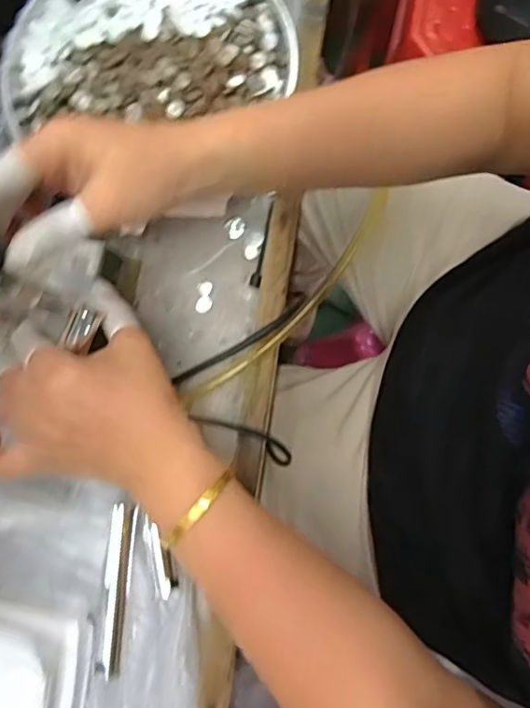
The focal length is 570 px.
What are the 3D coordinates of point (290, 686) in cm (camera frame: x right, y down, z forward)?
(1.2, 16.1, 33.4)

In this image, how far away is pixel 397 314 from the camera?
1.841ft

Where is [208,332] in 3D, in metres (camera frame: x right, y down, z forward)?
(-0.044, -0.024, 0.439)

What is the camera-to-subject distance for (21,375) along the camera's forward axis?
1.095 feet

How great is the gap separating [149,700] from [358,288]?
1.174 ft

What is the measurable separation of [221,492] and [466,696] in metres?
0.16

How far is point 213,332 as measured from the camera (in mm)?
439

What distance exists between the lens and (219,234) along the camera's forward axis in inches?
17.45

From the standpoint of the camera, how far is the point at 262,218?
442mm

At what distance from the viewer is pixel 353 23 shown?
1.05m

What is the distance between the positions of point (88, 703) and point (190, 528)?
0.514ft

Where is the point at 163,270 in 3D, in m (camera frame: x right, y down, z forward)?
(-0.080, -0.072, 0.441)

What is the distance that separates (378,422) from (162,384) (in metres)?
0.18

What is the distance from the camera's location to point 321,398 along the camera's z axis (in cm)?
54.4

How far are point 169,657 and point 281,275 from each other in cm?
25.4

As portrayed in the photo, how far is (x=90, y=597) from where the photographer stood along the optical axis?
0.41m

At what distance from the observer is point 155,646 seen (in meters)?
0.40

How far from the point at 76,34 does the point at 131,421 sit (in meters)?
0.31
